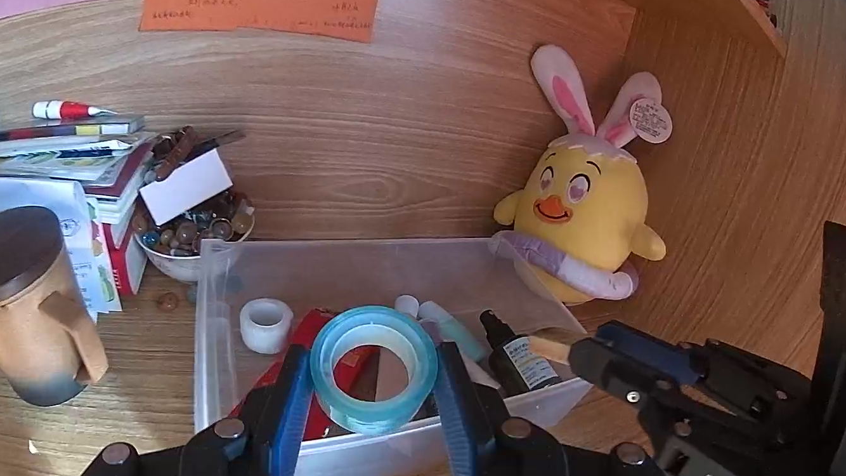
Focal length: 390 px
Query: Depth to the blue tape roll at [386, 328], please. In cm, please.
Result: 12.4 cm
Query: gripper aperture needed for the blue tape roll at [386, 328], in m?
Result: 0.039 m
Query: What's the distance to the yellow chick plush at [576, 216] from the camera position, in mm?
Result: 335 mm
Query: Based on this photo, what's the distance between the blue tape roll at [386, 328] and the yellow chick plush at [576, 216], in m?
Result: 0.289 m
